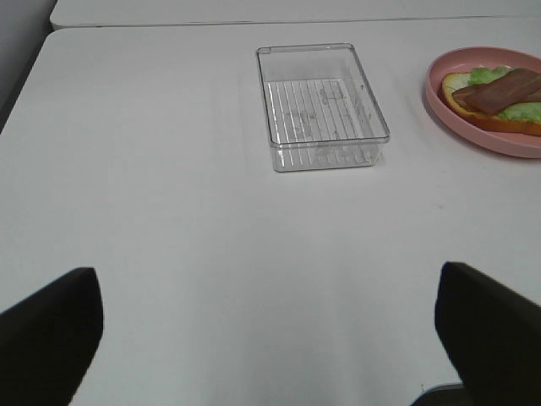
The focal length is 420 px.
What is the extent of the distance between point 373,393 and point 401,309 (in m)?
0.080

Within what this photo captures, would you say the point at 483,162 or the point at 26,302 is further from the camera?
the point at 483,162

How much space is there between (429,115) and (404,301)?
0.277 meters

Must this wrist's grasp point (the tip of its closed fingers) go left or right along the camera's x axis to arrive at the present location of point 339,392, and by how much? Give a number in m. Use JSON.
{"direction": "right", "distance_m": 0.056}

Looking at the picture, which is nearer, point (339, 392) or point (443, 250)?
point (339, 392)

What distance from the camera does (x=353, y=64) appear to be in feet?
1.826

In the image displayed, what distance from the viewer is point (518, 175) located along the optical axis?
19.25 inches

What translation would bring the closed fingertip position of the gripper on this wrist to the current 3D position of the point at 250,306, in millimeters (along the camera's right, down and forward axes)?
(-16, 79, 256)

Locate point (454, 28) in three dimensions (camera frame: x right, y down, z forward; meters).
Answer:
(0.308, -0.258, 0.698)

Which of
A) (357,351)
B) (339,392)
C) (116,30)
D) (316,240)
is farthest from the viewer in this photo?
(116,30)

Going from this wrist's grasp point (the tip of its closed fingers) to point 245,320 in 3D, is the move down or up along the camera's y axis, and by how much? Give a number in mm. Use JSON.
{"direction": "down", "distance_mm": 89}

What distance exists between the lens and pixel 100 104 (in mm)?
556

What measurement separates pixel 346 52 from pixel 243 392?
438 millimetres

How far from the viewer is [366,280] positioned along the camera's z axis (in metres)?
0.397

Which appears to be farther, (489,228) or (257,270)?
(489,228)

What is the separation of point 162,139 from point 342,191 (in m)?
0.228

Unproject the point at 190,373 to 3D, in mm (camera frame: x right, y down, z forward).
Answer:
(-63, 153, 340)

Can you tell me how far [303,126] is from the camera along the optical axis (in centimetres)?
53.7

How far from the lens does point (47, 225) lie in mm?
430

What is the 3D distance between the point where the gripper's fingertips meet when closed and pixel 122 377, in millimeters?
274

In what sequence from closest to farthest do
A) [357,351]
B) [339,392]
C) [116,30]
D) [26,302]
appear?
[26,302] < [339,392] < [357,351] < [116,30]

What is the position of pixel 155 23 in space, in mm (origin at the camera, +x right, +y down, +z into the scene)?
(-186, -264, 689)

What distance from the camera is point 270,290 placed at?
0.388 metres

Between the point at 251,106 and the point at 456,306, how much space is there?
475mm

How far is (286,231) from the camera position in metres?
0.431

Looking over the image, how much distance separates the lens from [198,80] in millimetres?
594

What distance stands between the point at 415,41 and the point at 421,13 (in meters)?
0.094
